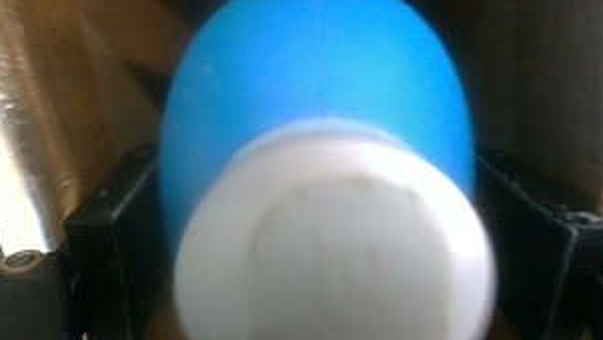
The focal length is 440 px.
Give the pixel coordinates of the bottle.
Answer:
[319, 85]

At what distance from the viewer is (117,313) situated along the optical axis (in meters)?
0.069

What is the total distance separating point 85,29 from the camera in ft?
0.302

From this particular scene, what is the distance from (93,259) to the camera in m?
0.066

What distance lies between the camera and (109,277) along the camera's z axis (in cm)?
6.7

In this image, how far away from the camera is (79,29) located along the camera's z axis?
0.090 m
